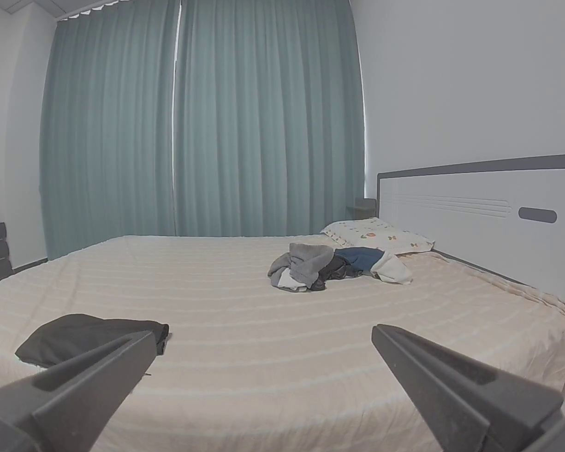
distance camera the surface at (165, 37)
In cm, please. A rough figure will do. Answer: 168 centimetres
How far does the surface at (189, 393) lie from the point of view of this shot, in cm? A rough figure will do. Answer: 34 centimetres
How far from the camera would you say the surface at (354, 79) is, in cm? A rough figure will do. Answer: 192 centimetres
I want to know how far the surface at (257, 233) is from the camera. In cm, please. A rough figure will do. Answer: 206 centimetres
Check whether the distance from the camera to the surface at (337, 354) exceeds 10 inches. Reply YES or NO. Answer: YES
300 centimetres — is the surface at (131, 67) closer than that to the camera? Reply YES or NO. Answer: YES
